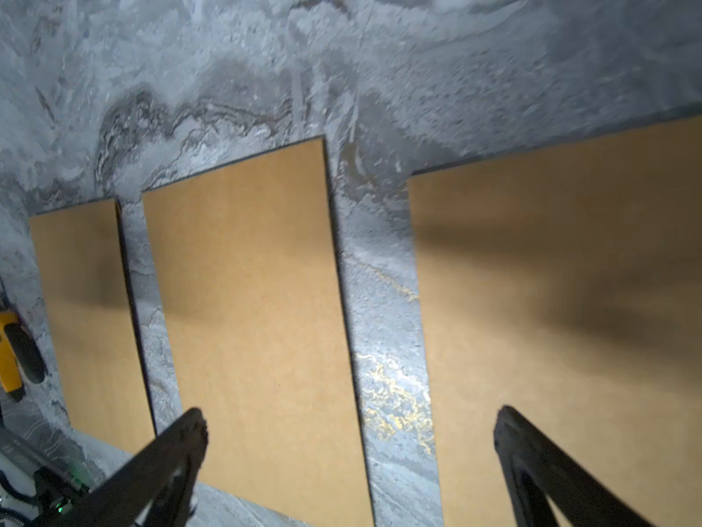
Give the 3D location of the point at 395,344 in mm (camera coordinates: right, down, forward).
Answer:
(24, 42, 166)

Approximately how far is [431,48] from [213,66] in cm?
14.5

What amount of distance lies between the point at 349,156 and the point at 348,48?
0.051 metres

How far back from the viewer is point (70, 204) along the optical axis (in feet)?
0.981

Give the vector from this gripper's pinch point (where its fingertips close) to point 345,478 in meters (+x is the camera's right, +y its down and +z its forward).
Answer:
(-0.005, 0.081, 0.098)

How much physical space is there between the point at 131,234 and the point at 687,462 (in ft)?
1.208

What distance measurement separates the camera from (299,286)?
18.7cm

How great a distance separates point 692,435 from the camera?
0.373 ft

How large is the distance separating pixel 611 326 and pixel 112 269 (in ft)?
1.178

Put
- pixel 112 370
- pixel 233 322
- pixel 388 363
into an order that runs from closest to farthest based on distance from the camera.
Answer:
pixel 388 363, pixel 233 322, pixel 112 370

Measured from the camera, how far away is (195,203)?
0.216 m

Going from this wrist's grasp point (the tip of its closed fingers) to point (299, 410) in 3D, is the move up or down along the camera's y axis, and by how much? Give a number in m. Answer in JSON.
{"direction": "down", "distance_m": 0.044}

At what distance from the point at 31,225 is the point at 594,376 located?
51.4 cm

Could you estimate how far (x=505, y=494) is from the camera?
14.8cm

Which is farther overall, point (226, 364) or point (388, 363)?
point (226, 364)

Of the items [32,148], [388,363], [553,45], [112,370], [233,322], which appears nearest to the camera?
[553,45]

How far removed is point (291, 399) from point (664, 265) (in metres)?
0.204

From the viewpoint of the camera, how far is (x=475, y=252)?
0.138 metres

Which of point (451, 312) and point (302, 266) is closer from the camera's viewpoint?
point (451, 312)

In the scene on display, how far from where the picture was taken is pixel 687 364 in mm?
111

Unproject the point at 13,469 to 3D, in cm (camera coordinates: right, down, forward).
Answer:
(-53.4, 30.5, 47.4)

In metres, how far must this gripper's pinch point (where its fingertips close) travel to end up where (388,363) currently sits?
0.076

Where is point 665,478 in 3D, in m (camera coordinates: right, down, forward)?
(0.126, 0.080, 0.119)

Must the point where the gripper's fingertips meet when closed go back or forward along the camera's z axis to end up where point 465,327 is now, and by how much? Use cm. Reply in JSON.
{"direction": "forward", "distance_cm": 4.9}

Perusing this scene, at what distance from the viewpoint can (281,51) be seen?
0.171m

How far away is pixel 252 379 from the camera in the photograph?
0.219 meters

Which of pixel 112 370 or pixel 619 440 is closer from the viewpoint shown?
pixel 619 440
